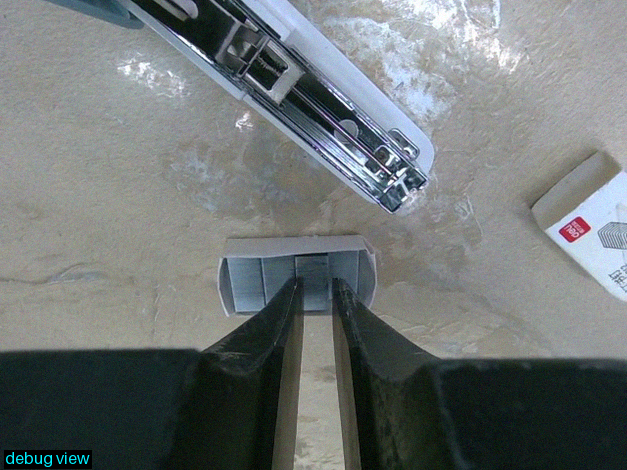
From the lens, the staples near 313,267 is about 149mm away.
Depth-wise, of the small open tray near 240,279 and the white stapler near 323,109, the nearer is the white stapler.
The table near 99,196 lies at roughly 142mm from the camera.
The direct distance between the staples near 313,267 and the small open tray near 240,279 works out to 30mm.
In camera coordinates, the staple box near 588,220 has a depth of 133mm.
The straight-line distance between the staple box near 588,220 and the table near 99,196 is 176mm.
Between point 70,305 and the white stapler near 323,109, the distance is 144mm.
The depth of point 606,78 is 125mm.
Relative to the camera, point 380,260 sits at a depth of 161mm.
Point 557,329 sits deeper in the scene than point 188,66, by 65mm.
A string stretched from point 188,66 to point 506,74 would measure 102mm.
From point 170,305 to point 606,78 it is 186mm.
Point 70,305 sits 168mm from the camera.
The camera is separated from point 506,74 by 124mm.
